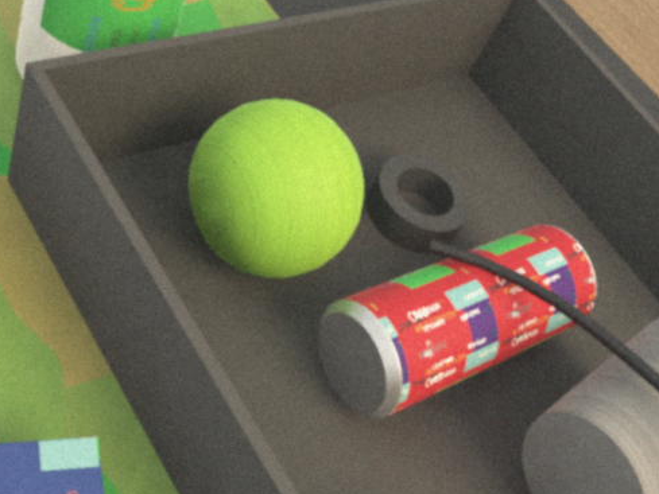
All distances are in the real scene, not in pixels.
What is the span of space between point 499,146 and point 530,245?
0.436 feet

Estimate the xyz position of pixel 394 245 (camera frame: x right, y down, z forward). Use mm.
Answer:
(33, -1, 514)

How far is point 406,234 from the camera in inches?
19.97

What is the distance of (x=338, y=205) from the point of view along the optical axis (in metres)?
0.426

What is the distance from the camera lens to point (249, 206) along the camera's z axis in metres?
0.417

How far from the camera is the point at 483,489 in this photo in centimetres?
44.4

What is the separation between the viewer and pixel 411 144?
0.565 m

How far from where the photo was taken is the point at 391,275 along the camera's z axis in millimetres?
501

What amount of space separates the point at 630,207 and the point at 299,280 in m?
0.197

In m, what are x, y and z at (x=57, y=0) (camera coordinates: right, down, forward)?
(-0.122, -0.110, 0.444)

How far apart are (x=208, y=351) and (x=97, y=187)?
0.080 metres

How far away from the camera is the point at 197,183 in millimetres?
436

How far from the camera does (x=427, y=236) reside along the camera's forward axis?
0.506 metres

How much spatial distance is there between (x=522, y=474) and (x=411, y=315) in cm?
9.8

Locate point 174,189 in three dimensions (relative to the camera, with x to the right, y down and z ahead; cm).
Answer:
(-7.5, -2.8, 48.7)

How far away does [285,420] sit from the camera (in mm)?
431
